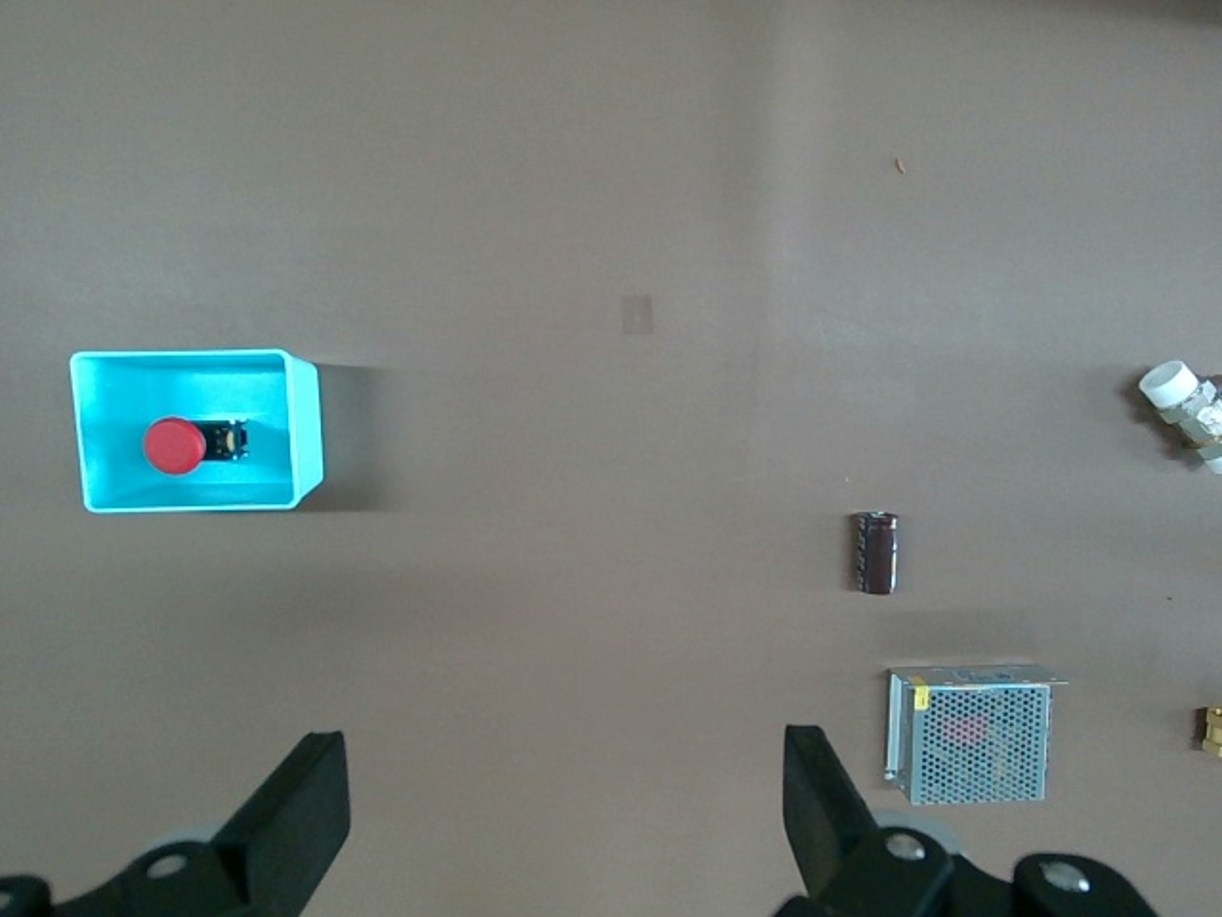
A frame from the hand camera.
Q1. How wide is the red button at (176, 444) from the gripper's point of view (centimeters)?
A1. 3.9

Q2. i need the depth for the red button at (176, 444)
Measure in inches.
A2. 19.2

